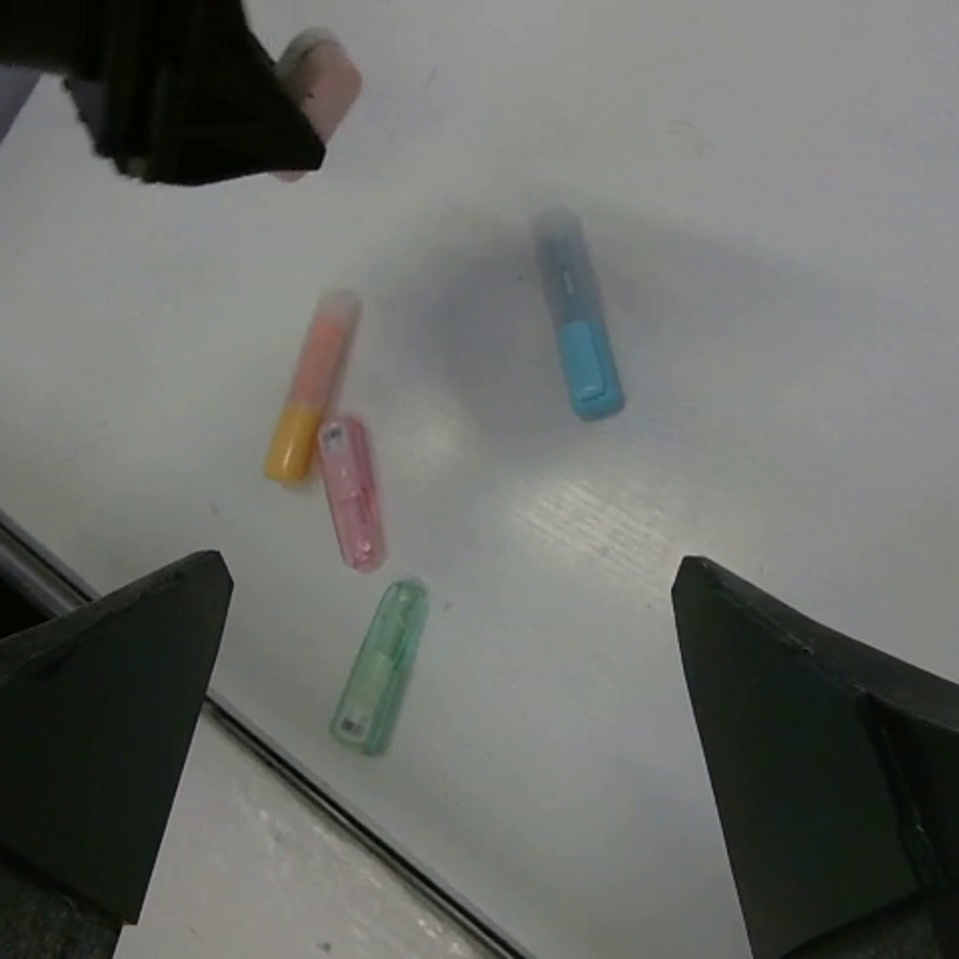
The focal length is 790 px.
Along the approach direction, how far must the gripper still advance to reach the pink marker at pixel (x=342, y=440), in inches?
approx. 8.1 in
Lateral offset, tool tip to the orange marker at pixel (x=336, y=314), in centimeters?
7.7 cm left
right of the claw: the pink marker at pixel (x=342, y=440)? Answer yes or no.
no
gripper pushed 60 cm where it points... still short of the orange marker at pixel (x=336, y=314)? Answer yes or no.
no
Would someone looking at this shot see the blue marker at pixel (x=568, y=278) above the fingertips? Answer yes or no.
yes
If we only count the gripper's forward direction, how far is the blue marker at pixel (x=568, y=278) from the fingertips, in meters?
approx. 0.251 m
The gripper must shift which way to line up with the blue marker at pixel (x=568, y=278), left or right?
right
